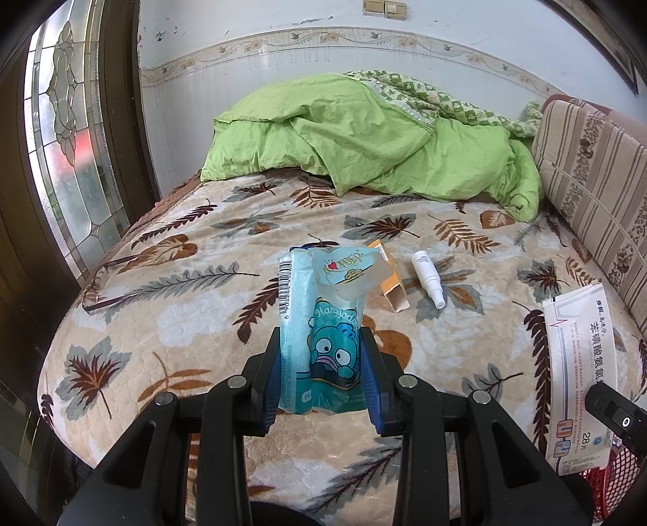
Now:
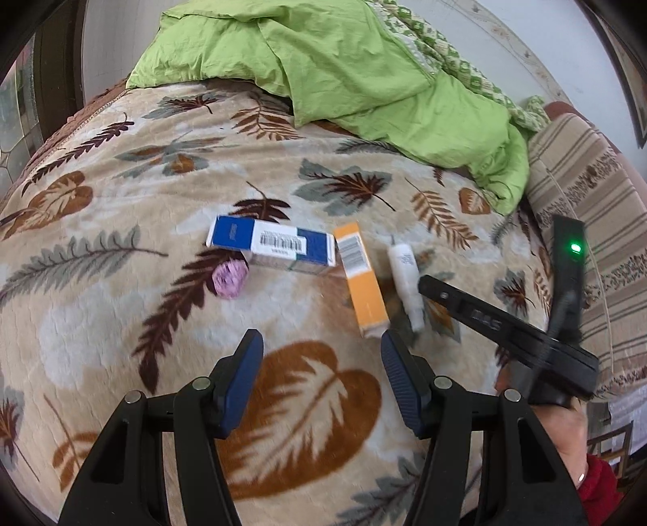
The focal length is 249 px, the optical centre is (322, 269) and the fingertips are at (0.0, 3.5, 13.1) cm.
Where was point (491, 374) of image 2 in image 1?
[522, 336]
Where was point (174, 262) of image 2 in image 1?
[264, 278]
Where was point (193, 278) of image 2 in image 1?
[277, 285]
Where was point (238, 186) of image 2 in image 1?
[303, 237]
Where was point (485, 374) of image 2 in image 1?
[514, 336]
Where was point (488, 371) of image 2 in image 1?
[517, 334]
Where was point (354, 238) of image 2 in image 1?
[377, 248]
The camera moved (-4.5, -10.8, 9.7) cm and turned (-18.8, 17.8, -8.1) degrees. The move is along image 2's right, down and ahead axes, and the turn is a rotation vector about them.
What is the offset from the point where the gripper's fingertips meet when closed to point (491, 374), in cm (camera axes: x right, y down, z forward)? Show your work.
Same point in image 1: (522, 336)
Lens distortion: noticeable, but triangulation still works here
Without the rotation = (522, 336) rotated by (18.8, -17.8, 8.1) degrees = (409, 266)
Parallax in y = 266 - 374 = -108 px
Pixels from centre = 266 - 269 = -3 px
Depth = (focal length * move down - pixels from centre * move ahead) / parallax = (249 * (-10.8) - (-3) * 9.7) / (-108) = (-2689.2 - (-29.1)) / (-108) = -2660.1 / (-108) = 24.6 cm
Right of the camera ~ 22.0 cm
Down from the camera ~ 13.6 cm
Offset = (right, down, depth) - fingertips = (22.0, 13.6, 24.6) - (0.0, 3.5, 13.1) = (22.0, 10.1, 11.5) cm
Between the fingers? no
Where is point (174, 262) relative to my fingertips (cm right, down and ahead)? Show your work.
Same point in image 1: (264, 278)
Lens distortion: noticeable, but triangulation still works here
Without the rotation = (264, 278) rotated by (18.8, -17.8, 8.1) degrees = (172, 173)
Parallax in y = 173 - 262 = -89 px
Pixels from centre = 173 - 269 = -96 px
Depth = (focal length * move down - pixels from centre * move ahead) / parallax = (249 * (-10.8) - (-96) * 9.7) / (-89) = (-2689.2 - (-931.2)) / (-89) = -1758 / (-89) = 19.8 cm
Right of the camera ~ -13.4 cm
Down from the camera ~ -0.7 cm
Offset = (right, down, depth) - fingertips = (-13.4, -0.7, 19.8) - (0.0, 3.5, 13.1) = (-13.4, -4.2, 6.7) cm
Between the fingers? no
